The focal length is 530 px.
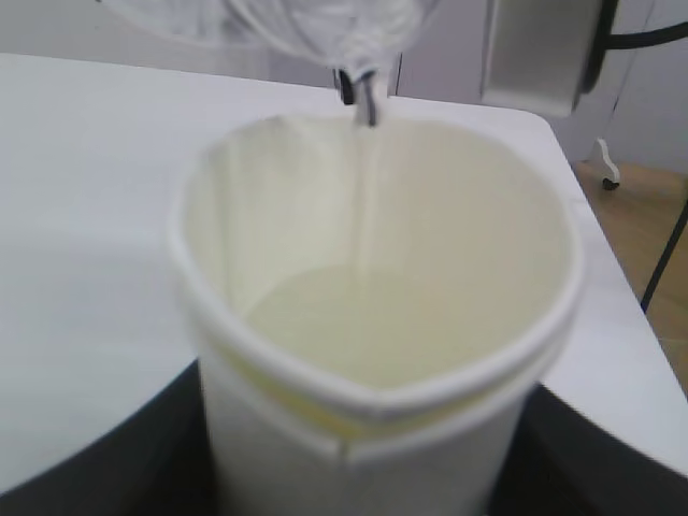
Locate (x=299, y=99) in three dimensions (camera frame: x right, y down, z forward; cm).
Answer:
(-4.2, -13.2, 49.4)

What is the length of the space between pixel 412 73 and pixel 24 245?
5.041 ft

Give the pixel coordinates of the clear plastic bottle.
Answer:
[321, 27]

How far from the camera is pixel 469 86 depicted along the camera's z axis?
1.69m

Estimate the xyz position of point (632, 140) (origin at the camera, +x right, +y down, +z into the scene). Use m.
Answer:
(1.050, -0.364, 1.942)

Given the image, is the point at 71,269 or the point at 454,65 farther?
the point at 454,65

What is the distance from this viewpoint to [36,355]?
23.1cm

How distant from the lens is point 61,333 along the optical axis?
242mm

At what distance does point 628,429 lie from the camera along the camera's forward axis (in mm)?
221

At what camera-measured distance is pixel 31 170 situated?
0.36 m

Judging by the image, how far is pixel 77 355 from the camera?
0.23 metres

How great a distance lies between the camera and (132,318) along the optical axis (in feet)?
0.83

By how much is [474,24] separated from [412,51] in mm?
195

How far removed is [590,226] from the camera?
348 mm

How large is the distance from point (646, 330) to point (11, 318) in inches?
12.16

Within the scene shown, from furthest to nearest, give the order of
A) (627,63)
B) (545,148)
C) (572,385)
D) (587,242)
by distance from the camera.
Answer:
(627,63) > (545,148) > (587,242) > (572,385)

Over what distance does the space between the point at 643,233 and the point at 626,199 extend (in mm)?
216

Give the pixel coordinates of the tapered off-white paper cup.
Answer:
(376, 354)

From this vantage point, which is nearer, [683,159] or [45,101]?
[45,101]
